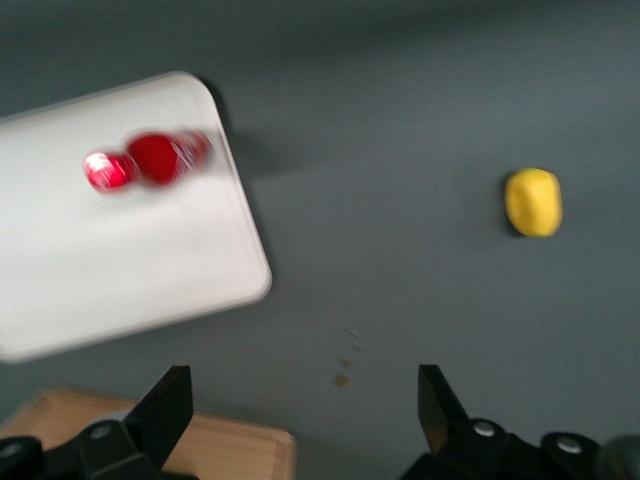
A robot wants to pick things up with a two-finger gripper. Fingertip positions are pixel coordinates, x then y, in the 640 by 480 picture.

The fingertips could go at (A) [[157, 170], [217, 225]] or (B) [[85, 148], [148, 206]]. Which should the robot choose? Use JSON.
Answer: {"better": "B", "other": "finger_hits_object"}

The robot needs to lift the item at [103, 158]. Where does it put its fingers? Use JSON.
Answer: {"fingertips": [[114, 133], [139, 201]]}

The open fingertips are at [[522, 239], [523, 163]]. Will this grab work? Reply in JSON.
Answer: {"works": true}

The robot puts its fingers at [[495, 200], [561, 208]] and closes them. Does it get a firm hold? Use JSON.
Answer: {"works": true}

